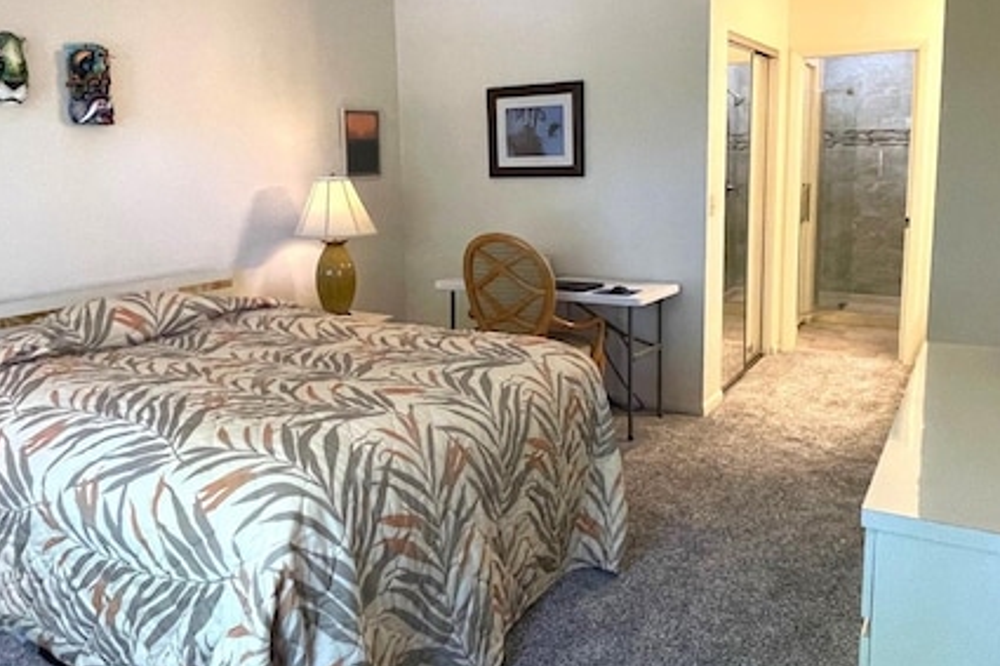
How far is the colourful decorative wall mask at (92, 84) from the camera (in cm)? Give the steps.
Edge pixels: (86, 42), (91, 126)
Real span ≈ 32.9 cm
Apparent span = √((91 − 86)² + (126 − 42)²) = 84 px
Focal length ≈ 830 px
Distance from the camera = focal length × real span ÷ apparent span = 830 × 32.9 ÷ 84 = 325.1 cm
